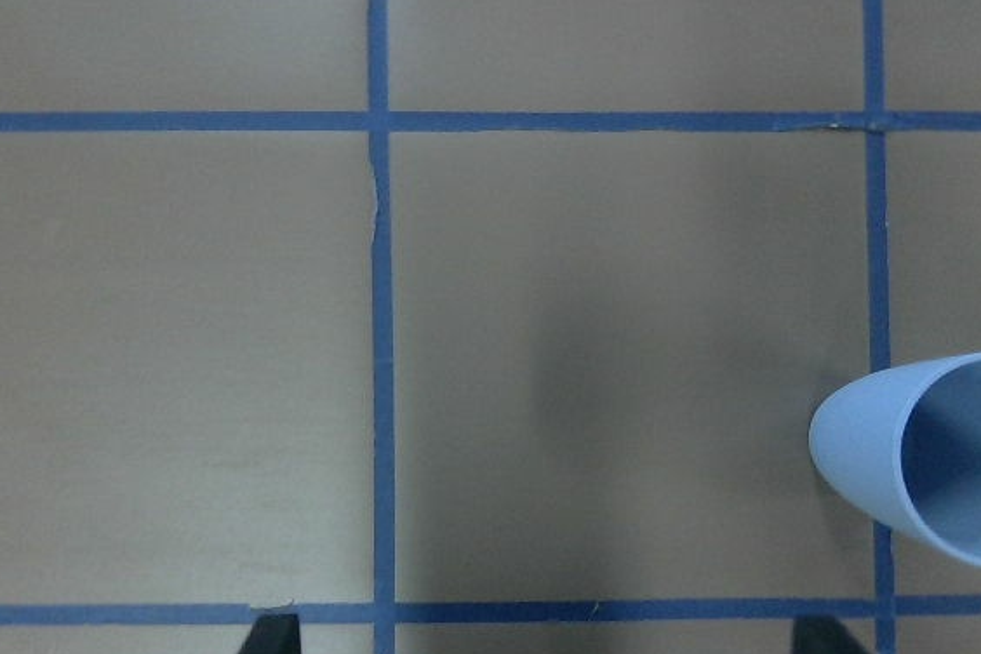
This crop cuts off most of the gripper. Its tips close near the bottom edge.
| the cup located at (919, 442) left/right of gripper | right |
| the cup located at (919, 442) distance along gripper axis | 23 cm |
